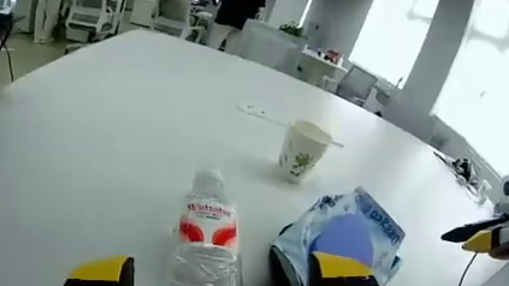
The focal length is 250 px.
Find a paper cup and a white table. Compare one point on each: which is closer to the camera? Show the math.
Paper cup: pixel (305, 149), depth ~ 34.3 cm
White table: pixel (69, 149), depth ~ 28.1 cm
Compare the depths: 28.1 < 34.3
Closer: white table
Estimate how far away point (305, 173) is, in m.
0.371
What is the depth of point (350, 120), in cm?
83.5
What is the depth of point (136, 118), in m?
0.392
